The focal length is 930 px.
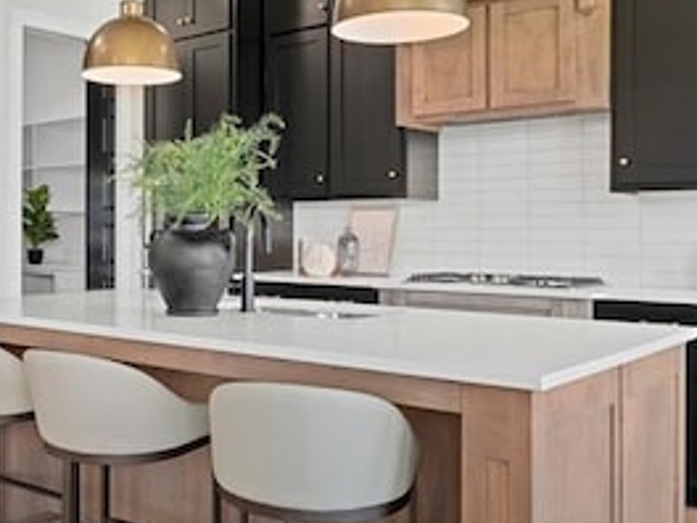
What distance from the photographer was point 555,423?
2071 millimetres

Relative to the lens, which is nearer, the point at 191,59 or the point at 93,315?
the point at 93,315

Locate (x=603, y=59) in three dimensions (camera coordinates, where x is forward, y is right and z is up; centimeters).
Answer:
(443, 112, 92)

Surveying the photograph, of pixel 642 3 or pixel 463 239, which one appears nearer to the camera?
pixel 642 3

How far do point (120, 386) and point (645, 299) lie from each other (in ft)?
8.32

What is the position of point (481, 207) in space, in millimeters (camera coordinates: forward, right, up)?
(5213, 689, 300)

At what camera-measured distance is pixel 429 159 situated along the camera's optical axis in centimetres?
532

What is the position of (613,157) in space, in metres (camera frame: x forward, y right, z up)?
(4.50, 1.17, 0.49)

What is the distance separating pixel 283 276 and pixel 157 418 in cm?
295

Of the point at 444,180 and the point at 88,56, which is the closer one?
the point at 88,56

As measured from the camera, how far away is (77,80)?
22.7 feet

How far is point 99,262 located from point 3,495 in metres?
3.48

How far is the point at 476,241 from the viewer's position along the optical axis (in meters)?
5.22

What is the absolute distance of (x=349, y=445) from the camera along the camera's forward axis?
204cm

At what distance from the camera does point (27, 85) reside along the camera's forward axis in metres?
7.31

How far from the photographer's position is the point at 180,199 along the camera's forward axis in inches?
113

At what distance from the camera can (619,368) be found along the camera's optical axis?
2.38 metres

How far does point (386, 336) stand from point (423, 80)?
271 cm

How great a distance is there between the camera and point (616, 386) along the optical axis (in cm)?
238

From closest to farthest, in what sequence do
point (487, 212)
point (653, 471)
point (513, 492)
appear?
point (513, 492) → point (653, 471) → point (487, 212)

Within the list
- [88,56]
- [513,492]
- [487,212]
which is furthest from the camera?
[487,212]

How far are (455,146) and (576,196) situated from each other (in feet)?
2.42

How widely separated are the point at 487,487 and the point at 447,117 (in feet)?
10.1
